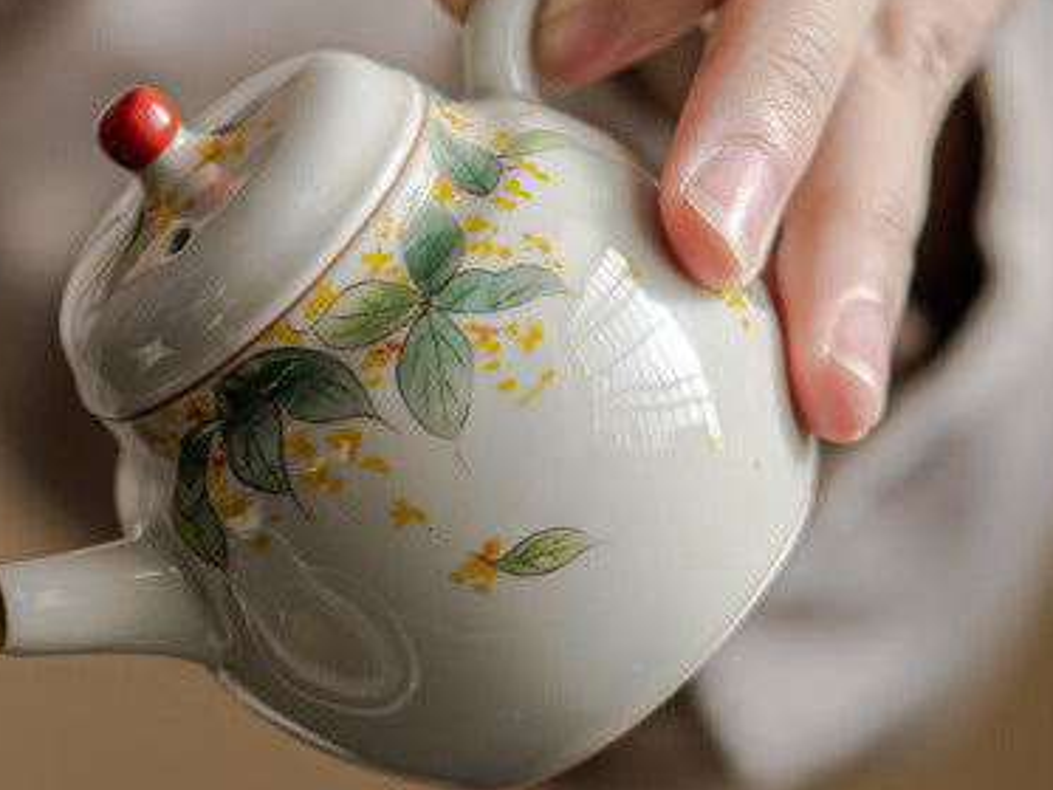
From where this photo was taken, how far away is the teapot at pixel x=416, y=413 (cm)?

Seen from the camera, the teapot at pixel x=416, y=413 lies at a depth of 54.9cm.

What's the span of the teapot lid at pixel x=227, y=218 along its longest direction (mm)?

The estimated length of the teapot lid at pixel x=227, y=218 is 50mm.

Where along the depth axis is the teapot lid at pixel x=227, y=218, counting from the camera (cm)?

From the lens, the teapot lid at pixel x=227, y=218 is about 55.0cm away.

